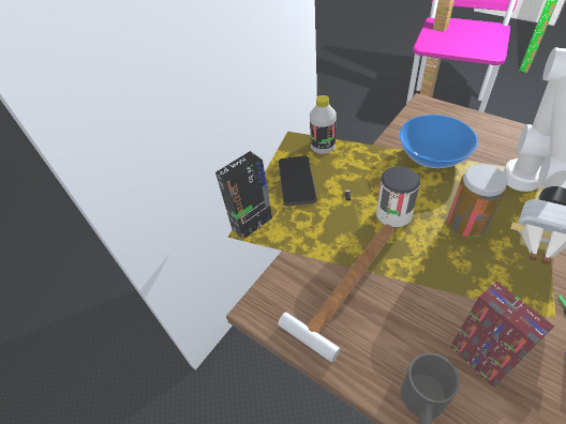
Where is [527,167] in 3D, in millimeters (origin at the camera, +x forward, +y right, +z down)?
(814, 516, -94)

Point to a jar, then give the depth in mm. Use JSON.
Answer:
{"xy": [477, 200], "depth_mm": 698}

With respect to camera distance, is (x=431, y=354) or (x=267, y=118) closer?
(x=431, y=354)

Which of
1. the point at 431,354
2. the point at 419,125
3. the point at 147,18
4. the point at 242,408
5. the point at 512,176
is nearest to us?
the point at 431,354

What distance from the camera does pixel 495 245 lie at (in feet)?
2.493

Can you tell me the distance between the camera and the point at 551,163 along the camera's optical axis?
2.391ft

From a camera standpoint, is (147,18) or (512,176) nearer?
(147,18)

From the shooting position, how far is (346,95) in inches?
100.83

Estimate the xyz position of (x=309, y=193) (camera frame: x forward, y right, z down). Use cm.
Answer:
(88.6, 5.9, -4.2)

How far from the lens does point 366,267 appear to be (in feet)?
2.400

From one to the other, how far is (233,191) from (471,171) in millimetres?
437

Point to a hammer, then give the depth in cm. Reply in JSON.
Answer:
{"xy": [334, 301], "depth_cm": 68.5}

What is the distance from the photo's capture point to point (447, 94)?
2478 millimetres

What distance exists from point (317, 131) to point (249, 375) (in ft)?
3.117

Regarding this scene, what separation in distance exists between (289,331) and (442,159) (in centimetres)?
56.0

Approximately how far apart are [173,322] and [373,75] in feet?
7.165

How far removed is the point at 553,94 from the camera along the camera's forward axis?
727 millimetres

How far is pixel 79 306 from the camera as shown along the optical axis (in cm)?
168.4

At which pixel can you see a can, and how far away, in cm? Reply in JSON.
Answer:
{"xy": [397, 196], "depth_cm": 73.9}

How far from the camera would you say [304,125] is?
4.574 ft

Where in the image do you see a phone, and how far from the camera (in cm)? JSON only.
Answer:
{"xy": [297, 181], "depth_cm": 91.4}
